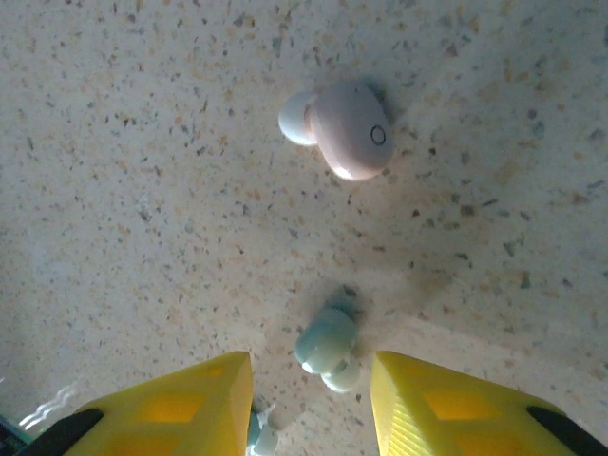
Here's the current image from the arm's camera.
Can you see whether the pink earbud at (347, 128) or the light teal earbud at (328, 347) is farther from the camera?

Farther: the light teal earbud

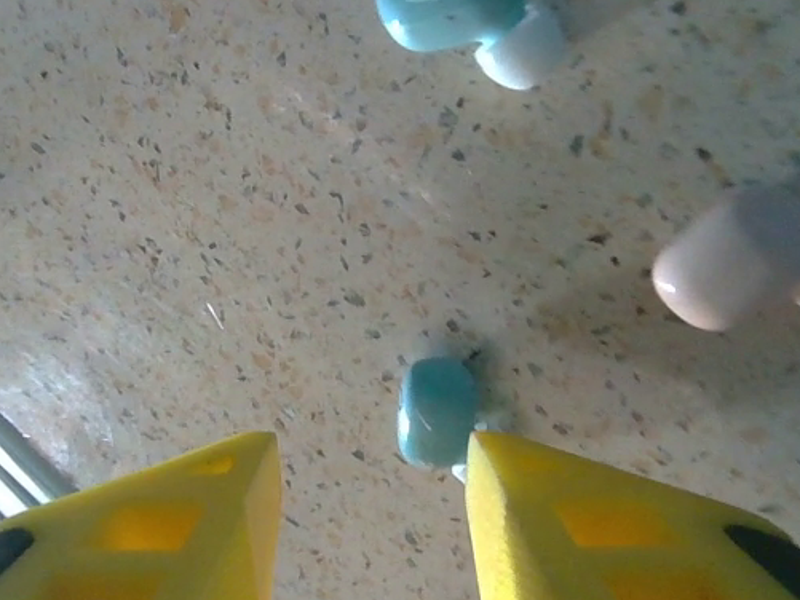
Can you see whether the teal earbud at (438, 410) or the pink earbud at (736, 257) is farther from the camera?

Farther: the teal earbud

